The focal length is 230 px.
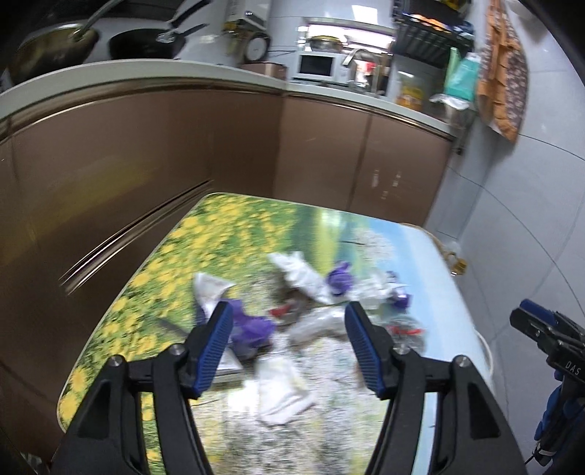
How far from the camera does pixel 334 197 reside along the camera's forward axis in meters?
1.212

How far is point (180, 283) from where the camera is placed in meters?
0.300

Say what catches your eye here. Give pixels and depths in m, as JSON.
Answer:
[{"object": "purple wrapper", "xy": [252, 325], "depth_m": 0.189}]

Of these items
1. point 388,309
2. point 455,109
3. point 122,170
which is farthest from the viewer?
point 455,109

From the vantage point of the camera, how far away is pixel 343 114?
0.953 metres

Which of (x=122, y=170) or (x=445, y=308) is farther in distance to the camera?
(x=122, y=170)

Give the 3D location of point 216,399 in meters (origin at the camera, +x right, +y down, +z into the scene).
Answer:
(-0.074, 0.156, 0.181)

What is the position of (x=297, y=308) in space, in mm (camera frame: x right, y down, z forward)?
(9, 76, 264)

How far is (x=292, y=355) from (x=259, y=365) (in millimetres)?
45

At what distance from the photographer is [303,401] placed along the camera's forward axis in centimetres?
18.9

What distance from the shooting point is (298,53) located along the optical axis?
1.210 meters

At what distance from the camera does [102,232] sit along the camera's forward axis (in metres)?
0.355

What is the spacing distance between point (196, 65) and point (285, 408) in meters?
0.702

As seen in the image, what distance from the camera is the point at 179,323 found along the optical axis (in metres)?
0.248

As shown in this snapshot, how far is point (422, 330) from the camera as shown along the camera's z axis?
0.875 ft

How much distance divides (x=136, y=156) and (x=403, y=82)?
1637 mm

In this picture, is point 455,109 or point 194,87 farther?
point 455,109

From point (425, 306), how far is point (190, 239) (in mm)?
428
